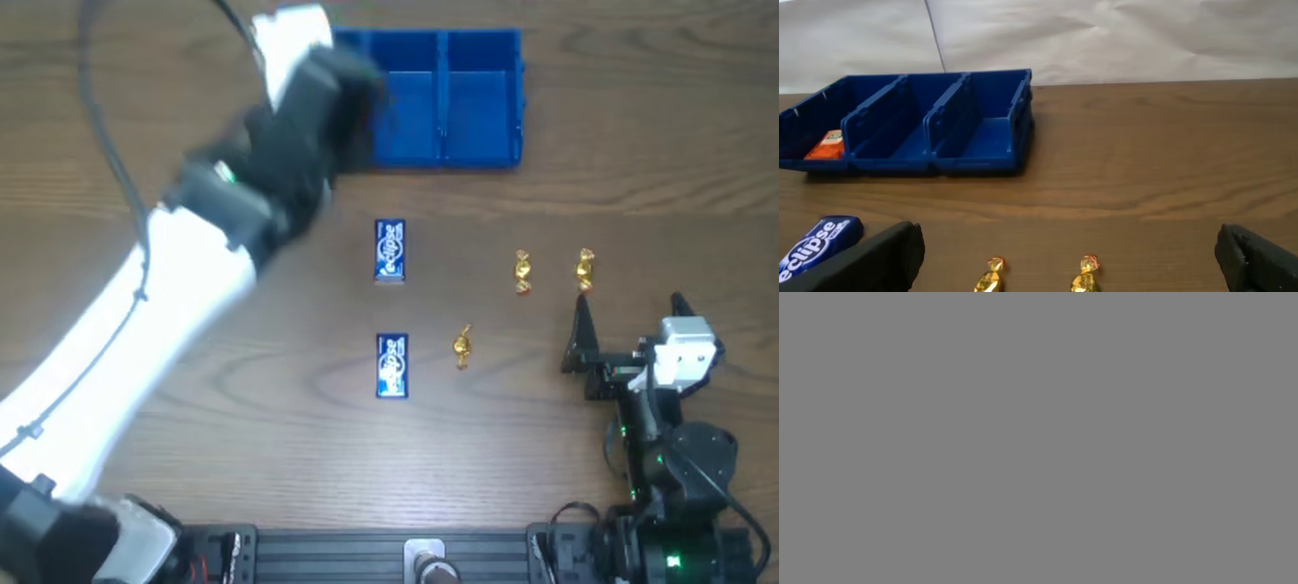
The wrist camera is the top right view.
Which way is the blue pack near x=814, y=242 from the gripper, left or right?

Left

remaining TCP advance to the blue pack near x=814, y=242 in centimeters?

12.2 cm

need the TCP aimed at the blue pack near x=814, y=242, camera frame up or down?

Down

